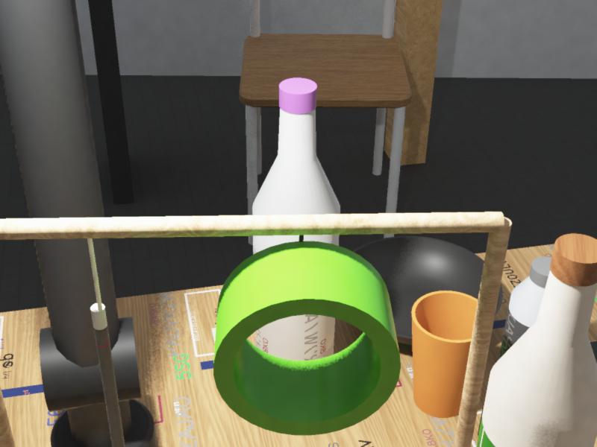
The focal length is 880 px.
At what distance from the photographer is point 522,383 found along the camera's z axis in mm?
558

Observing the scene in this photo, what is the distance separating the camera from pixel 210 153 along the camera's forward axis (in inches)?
113.48

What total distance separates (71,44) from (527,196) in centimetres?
231.5

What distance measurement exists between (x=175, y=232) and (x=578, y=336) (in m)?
0.259

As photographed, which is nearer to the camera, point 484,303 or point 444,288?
point 484,303

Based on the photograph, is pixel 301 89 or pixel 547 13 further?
pixel 547 13

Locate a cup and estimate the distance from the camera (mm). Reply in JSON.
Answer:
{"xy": [439, 354], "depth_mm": 757}

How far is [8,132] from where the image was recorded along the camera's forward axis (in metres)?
2.981

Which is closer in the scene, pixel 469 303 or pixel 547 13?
pixel 469 303

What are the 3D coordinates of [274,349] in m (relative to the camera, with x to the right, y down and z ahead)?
(-0.022, 0.117, 0.810)

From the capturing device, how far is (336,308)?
1.405 feet

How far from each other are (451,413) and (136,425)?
284 millimetres

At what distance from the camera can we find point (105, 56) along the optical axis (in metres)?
2.358

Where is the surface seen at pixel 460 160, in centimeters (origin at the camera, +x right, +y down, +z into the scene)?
(52.9, -20.6, 286.7)

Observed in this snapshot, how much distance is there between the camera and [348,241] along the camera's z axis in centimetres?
248.4

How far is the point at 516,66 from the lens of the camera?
3368 mm

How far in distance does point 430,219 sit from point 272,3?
113.34 inches

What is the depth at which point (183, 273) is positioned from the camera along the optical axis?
2355mm
